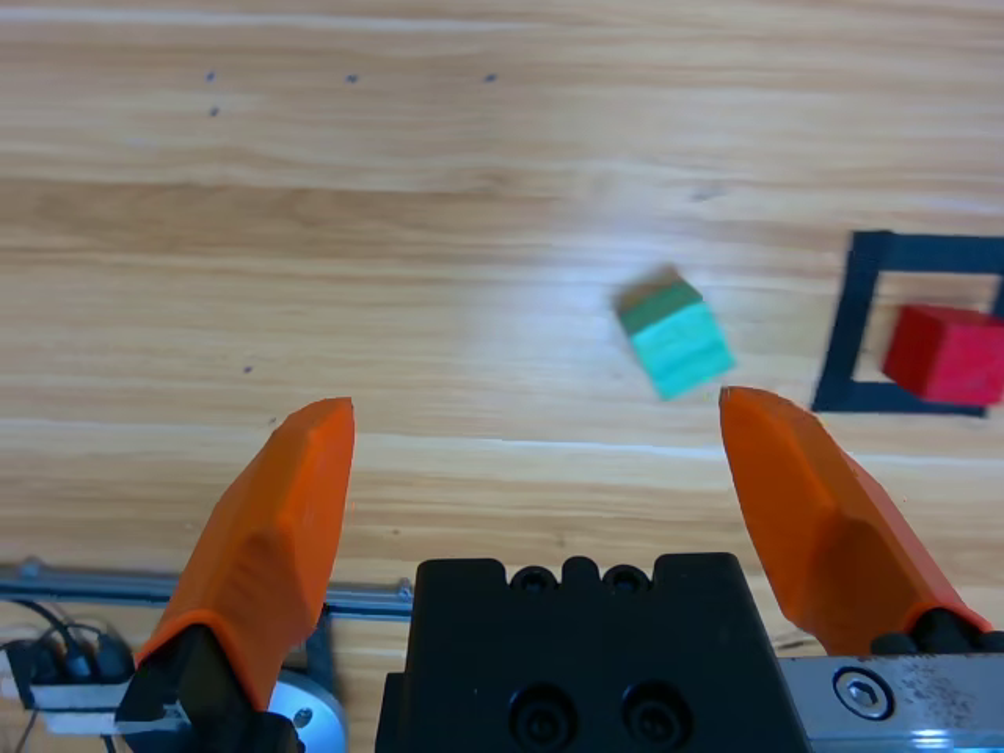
The teal-green cube at x=675, y=333 is the target. Which way does the red cube at x=946, y=353 have to move in the image to reach it, right or left?
=> left
Is the teal-green cube at x=675, y=333 less than 2.5 cm wide from edge to edge? Yes or no?
=> no
